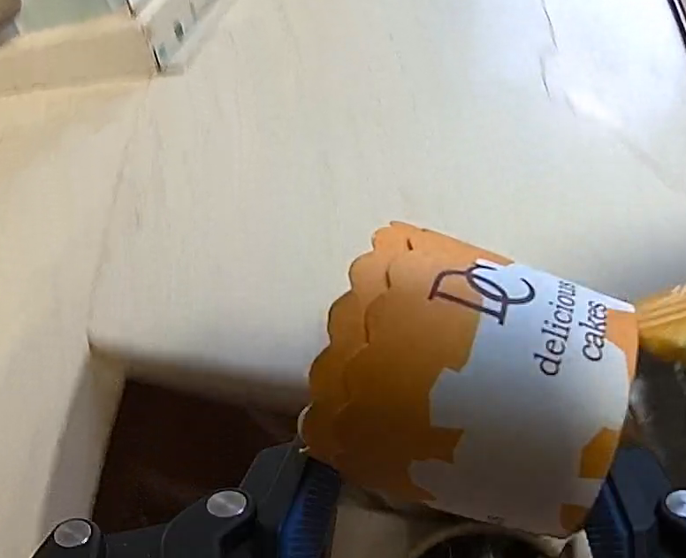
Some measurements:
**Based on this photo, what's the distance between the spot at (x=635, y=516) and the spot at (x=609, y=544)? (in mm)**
Best guess: 7 mm.

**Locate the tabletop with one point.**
(x=32, y=245)

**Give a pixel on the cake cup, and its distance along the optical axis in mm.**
(x=474, y=379), 81 mm

